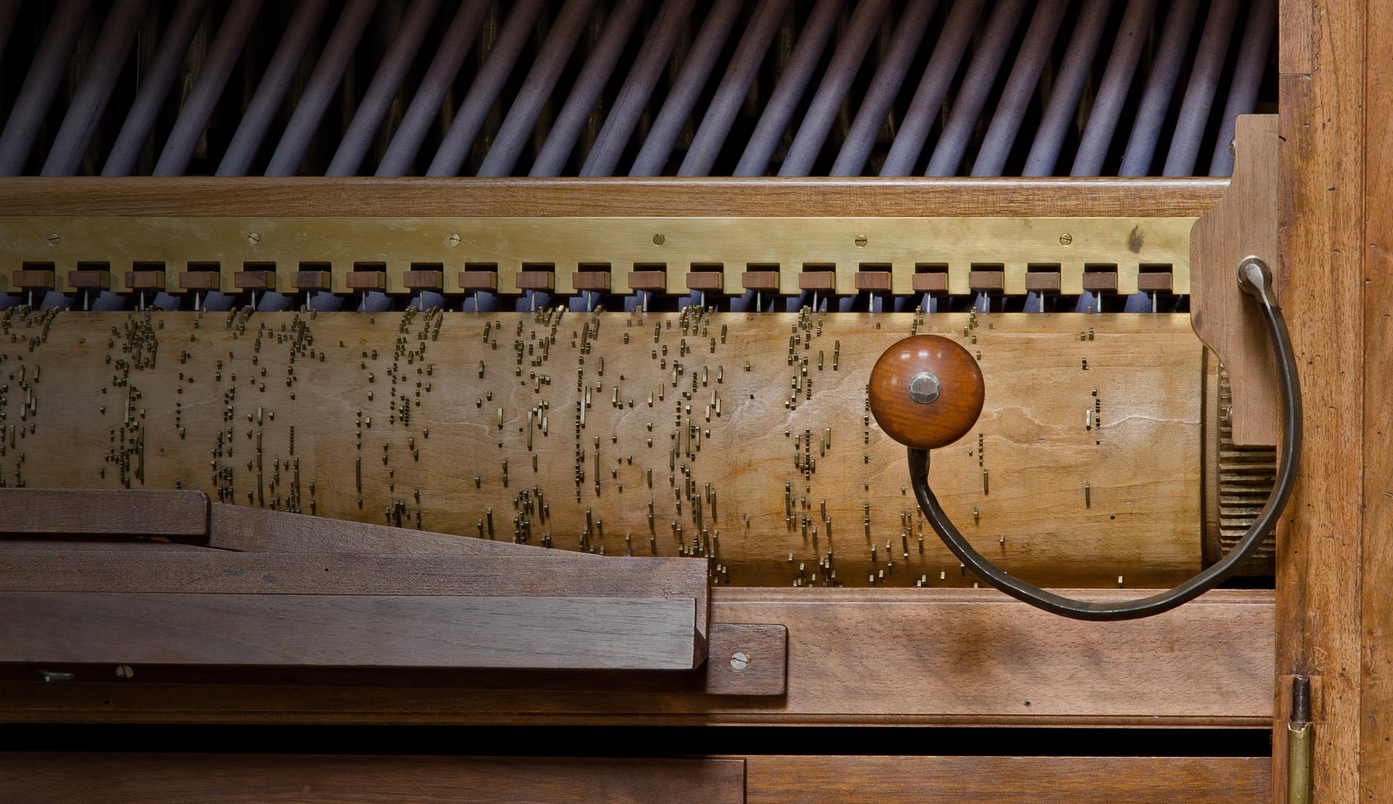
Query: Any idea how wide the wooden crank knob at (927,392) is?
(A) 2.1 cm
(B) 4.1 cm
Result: B
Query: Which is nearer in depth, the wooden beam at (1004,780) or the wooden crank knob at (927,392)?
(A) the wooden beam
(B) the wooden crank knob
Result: B
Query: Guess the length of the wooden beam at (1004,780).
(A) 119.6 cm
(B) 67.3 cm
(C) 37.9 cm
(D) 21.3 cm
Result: D
